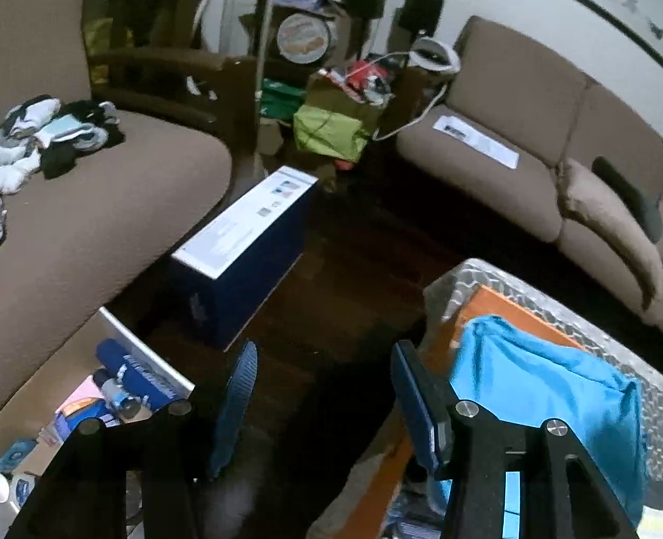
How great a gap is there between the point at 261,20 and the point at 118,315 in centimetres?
89.9

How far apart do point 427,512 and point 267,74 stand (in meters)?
1.527

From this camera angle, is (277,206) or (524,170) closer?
(277,206)

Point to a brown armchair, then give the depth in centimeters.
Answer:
(81, 231), 34.2 centimeters

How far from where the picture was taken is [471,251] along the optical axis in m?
1.043

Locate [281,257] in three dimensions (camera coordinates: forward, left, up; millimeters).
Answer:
(804, 126, 32)

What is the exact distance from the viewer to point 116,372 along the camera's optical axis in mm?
391

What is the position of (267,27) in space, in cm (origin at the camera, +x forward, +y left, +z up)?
(71.5, 17.9, 69.3)

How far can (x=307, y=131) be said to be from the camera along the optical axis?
1053 mm

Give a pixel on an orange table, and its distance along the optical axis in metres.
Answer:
[496, 299], 0.315 metres

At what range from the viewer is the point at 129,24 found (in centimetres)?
59.7

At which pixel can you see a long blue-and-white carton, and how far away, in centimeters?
(242,246), 58.3 centimeters

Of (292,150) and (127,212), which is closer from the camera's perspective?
(127,212)

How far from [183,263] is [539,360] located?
54.1cm

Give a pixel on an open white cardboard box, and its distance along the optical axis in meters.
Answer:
(141, 350), 0.366 meters

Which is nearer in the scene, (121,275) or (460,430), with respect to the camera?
(460,430)

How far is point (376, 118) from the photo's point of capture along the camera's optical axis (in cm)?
98.4

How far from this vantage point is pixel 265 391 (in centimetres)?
67.8

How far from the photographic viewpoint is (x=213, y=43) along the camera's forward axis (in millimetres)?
1040

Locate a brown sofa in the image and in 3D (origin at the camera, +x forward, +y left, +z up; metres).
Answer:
[523,158], at (1.038, -0.753, 0.429)

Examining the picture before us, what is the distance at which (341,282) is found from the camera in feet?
3.101

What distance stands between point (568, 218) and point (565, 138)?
1.842 feet

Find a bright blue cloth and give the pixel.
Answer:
(548, 387)
